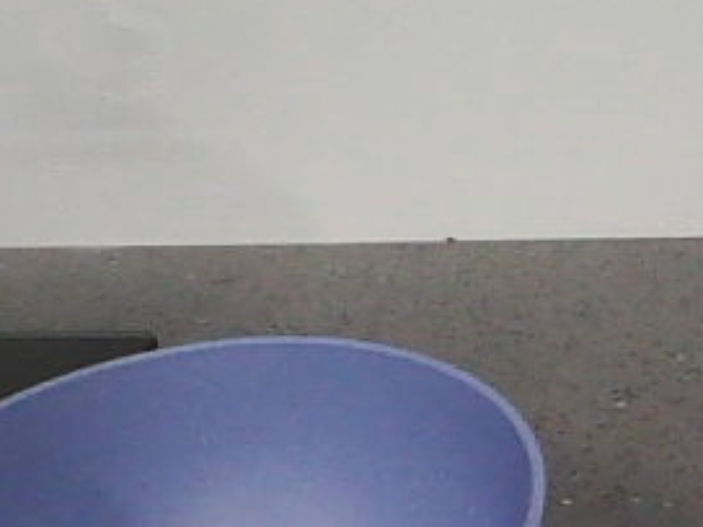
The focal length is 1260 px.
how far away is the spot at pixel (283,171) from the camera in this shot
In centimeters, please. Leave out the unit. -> 59.3
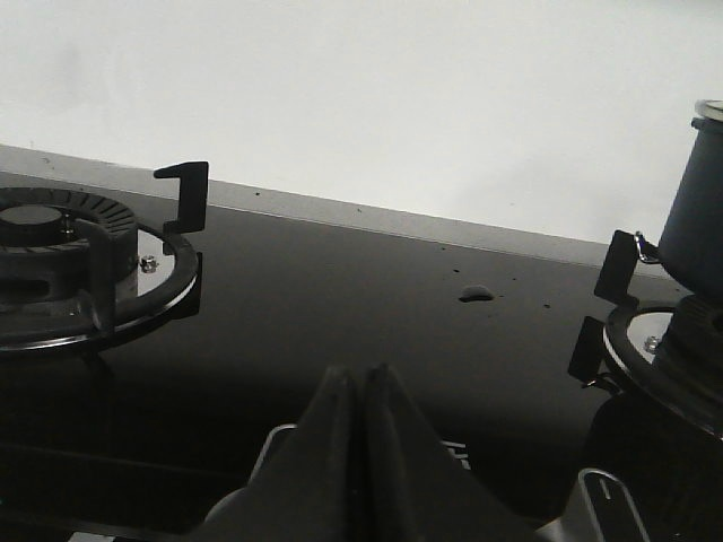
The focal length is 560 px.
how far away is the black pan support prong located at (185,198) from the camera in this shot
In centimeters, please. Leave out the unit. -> 38.4
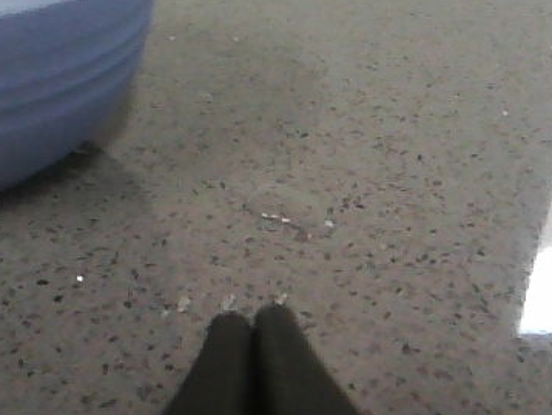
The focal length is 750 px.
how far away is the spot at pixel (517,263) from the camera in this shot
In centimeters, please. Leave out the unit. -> 22.2
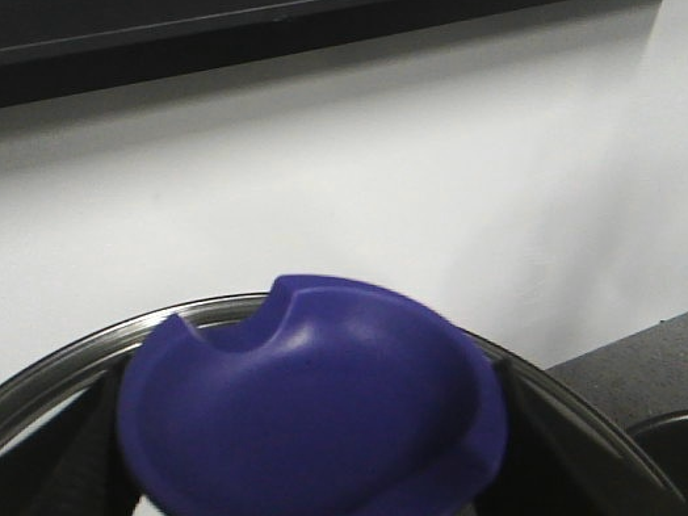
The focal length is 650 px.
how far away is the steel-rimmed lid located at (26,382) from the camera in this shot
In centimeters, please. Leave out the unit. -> 16.0
